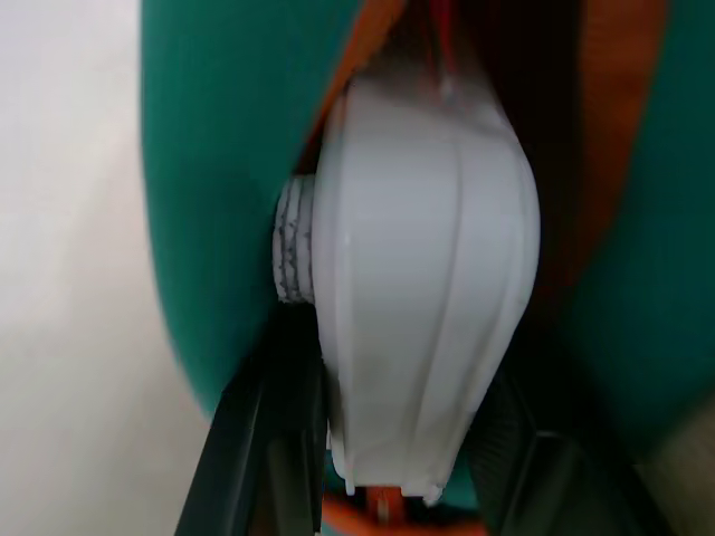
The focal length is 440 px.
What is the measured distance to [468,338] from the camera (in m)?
0.057

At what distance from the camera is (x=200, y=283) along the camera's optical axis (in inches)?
2.47

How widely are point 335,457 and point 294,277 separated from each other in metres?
0.034

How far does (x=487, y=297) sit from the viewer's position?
5.4 cm

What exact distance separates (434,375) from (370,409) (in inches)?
0.45

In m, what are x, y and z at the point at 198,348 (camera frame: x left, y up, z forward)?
(0.025, -0.012, 0.069)

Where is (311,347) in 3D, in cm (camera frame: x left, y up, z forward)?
(0.7, -1.1, 6.5)

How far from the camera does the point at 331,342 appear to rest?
58 millimetres

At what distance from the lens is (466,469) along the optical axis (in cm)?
8.4

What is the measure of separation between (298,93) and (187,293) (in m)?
0.032

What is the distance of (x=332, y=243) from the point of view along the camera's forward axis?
0.174 ft

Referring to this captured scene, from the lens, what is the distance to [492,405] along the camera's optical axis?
0.064m

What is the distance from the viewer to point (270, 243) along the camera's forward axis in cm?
6.4
